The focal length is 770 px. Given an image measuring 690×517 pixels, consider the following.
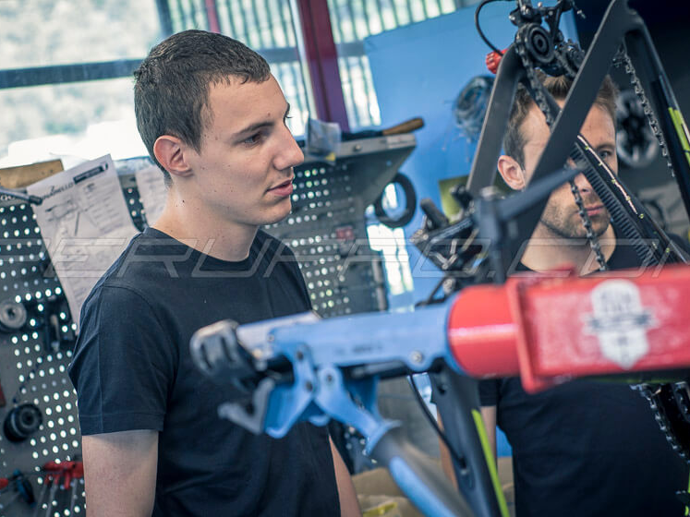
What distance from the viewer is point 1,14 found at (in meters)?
2.23

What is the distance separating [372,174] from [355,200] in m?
0.10

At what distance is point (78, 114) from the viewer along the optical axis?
2.33 metres

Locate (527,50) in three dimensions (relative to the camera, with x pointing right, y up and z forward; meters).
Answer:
(0.24, 0.27, 1.00)

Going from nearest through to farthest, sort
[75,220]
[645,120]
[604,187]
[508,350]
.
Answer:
[508,350] < [604,187] < [75,220] < [645,120]

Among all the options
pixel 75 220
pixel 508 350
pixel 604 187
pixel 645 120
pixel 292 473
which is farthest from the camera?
pixel 645 120

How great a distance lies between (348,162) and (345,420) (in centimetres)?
184

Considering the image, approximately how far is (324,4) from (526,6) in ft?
6.11

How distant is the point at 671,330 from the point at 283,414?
35 centimetres

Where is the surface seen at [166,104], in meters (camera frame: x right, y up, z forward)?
(-0.29, 0.25, 1.26)

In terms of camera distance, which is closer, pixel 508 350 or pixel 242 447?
pixel 508 350

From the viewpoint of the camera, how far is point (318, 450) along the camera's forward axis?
1.32 meters

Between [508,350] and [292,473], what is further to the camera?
[292,473]

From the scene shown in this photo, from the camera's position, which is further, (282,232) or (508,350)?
(282,232)

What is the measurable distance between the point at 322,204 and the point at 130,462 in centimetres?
143

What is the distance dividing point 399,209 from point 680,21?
1.36 metres

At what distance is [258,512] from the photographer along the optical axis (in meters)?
1.19

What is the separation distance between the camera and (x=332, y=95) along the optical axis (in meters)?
2.79

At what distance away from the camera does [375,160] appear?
8.05 ft

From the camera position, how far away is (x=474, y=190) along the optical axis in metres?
0.84

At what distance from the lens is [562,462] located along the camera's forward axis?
1317 millimetres

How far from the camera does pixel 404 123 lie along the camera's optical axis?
7.84 ft

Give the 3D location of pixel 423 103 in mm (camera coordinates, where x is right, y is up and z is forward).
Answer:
(260, 513, 2556)
